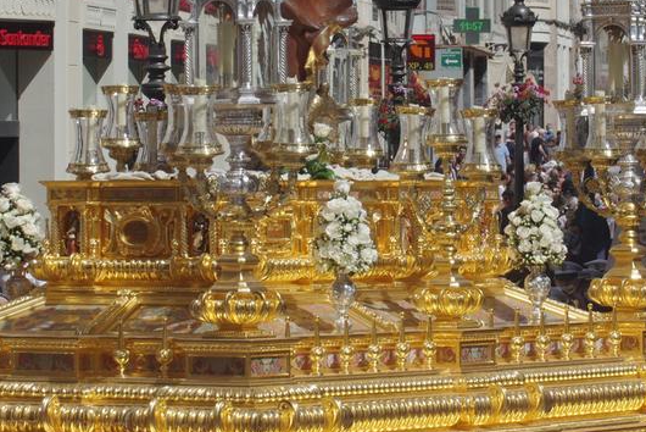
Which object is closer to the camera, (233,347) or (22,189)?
(233,347)

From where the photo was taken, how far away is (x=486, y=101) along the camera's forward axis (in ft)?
181

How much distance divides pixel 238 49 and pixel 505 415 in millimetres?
2480

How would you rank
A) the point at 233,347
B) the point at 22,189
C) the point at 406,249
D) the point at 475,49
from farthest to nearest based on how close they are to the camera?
the point at 475,49, the point at 22,189, the point at 406,249, the point at 233,347

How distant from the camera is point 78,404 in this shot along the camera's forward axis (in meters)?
13.5

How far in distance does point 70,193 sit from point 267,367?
2195mm

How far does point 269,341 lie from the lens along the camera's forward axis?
1325cm

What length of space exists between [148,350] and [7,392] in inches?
31.1

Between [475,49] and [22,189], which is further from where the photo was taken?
[475,49]

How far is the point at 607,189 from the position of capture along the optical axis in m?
15.8

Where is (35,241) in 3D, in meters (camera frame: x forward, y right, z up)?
(17.91, -1.94, -0.17)

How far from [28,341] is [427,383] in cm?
215

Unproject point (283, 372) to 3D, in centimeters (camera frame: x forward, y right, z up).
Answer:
(1333, -20, -79)

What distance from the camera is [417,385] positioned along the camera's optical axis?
13.8 metres

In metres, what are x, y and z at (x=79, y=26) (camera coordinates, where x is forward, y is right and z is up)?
(31.48, -2.89, 2.26)

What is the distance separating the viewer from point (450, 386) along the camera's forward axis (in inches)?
549

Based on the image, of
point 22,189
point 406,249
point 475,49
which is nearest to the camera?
point 406,249

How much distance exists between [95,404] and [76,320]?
1.01 meters

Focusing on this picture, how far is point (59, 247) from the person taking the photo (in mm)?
15145

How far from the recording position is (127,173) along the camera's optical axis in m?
15.3

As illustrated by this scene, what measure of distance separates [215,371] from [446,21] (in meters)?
41.6

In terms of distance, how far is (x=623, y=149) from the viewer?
51.9ft

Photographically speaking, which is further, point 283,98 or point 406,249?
point 406,249
